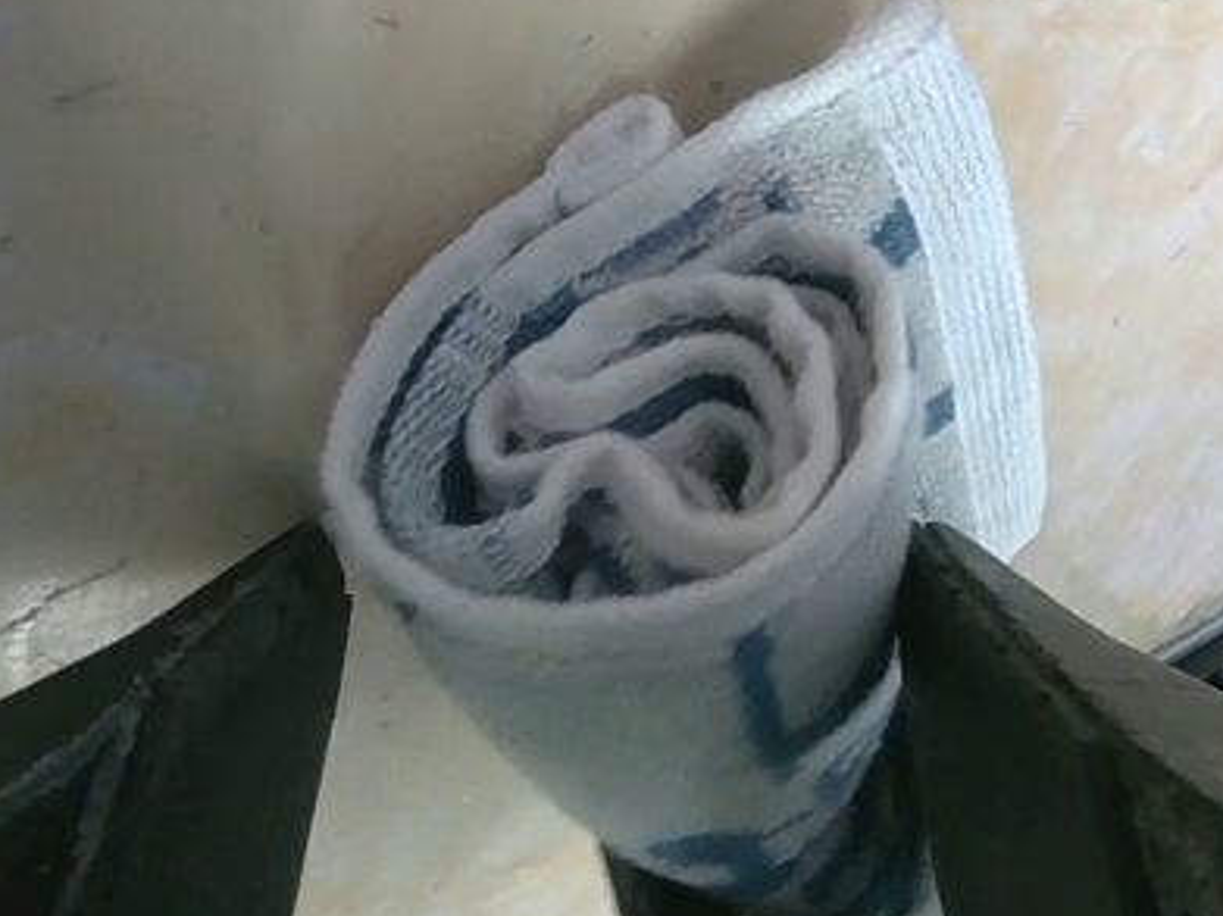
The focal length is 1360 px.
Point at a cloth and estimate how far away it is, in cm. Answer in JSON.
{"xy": [692, 379], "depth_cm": 13.5}
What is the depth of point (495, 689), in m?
0.133
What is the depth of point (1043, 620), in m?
0.112
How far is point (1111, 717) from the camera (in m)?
0.091
